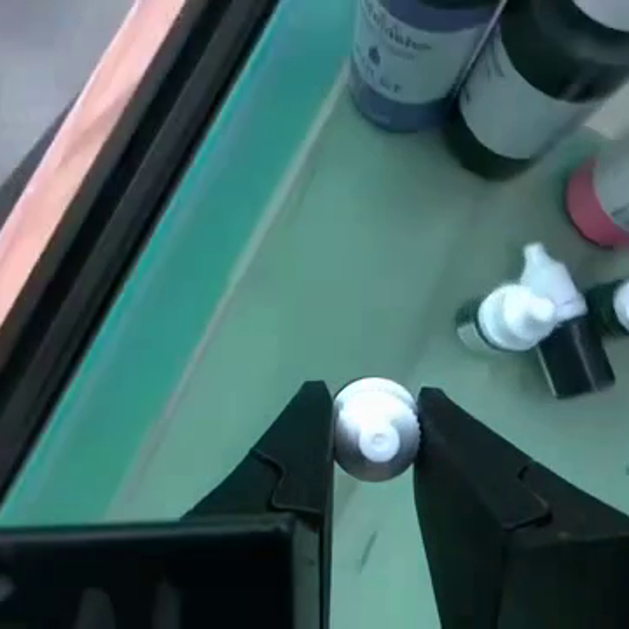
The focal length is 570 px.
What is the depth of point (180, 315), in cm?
18.6
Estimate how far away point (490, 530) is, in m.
0.063
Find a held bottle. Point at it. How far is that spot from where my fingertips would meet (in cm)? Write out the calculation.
Where the fingertips would meet: pixel (390, 418), depth ≈ 11.0 cm
Held bottle: pixel (374, 442), depth ≈ 8.7 cm
Forward = object depth - fingertip depth = 8.7 - 11.0 = -2.3 cm
Right of the fingertips ≈ -0.4 cm
Down from the fingertips ≈ 0.0 cm
Straight-line distance = √(forward² + right² + down²) = √((-2.3)² + (-0.4)² + 0.0²) = 2.3 cm
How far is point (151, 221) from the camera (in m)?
0.181
